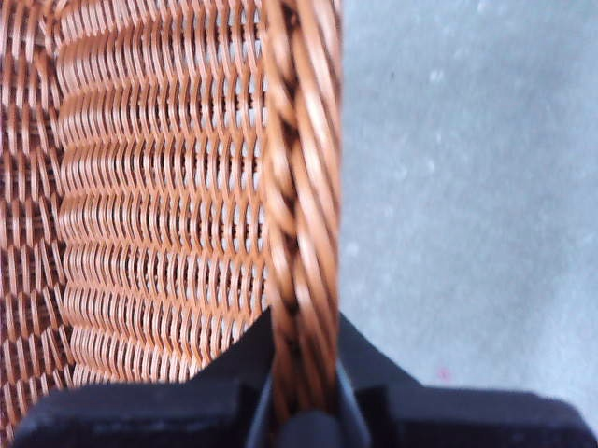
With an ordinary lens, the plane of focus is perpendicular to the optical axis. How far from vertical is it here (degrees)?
72°

